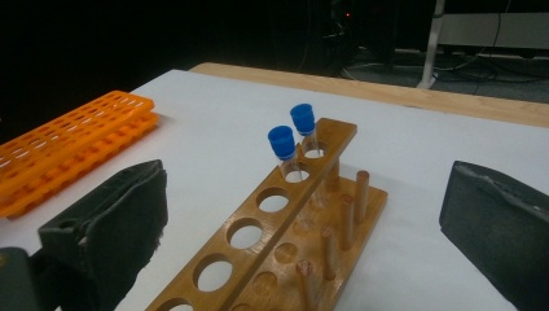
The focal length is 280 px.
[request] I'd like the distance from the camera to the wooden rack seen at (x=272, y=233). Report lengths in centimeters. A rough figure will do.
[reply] Seen from the camera, the wooden rack seen at (x=272, y=233) lies at a depth of 17cm.
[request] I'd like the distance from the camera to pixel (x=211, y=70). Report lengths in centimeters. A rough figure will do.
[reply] Seen from the camera, pixel (x=211, y=70) lies at a depth of 69cm.
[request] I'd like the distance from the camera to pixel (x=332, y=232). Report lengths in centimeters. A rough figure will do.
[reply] Seen from the camera, pixel (x=332, y=232) lies at a depth of 18cm.
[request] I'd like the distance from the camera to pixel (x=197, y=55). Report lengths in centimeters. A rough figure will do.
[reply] Seen from the camera, pixel (x=197, y=55) lies at a depth of 152cm.
